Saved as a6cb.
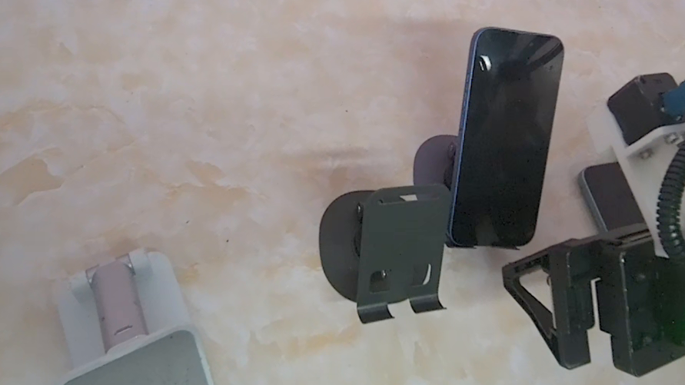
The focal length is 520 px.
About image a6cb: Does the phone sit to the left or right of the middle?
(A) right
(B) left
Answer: A
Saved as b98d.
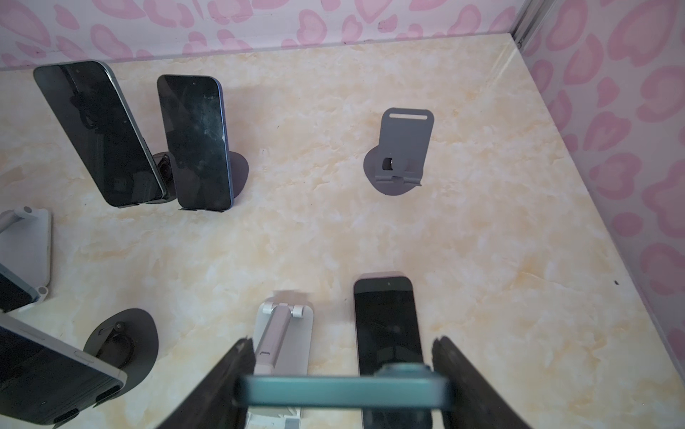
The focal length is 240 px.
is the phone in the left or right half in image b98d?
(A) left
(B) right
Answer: A
